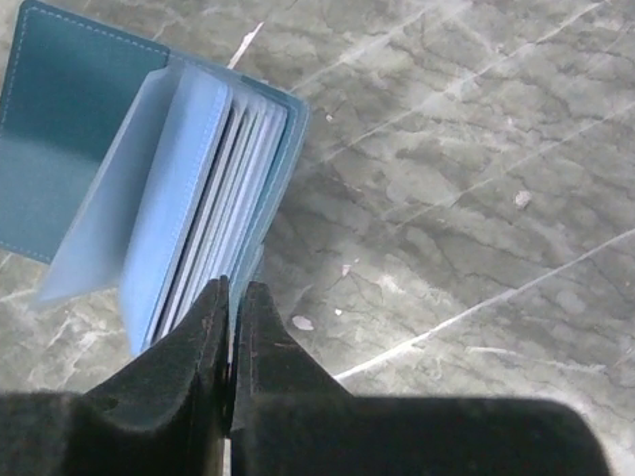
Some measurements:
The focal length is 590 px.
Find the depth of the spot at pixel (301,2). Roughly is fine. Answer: 0.22 m
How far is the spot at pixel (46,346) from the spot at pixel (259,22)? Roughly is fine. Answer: 0.18 m
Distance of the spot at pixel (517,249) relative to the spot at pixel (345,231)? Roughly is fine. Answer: 0.06 m
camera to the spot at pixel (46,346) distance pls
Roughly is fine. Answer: 0.26 m
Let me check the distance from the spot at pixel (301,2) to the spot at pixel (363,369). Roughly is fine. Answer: 0.14 m
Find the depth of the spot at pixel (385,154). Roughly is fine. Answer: 0.22 m
